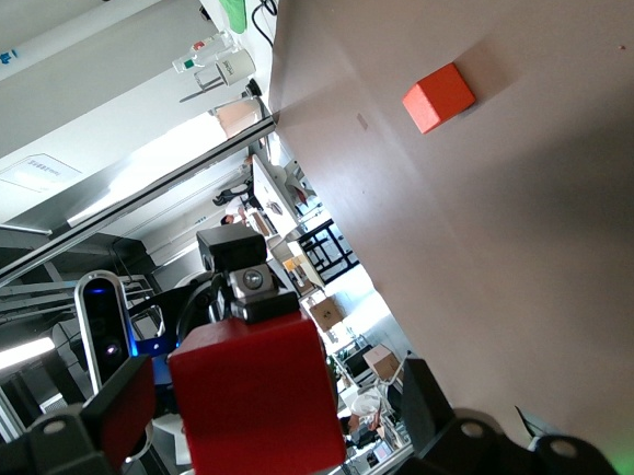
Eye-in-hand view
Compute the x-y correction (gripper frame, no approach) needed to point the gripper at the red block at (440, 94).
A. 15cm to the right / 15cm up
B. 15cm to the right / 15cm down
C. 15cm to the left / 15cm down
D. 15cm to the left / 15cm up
A

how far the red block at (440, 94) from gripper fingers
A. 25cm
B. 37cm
B

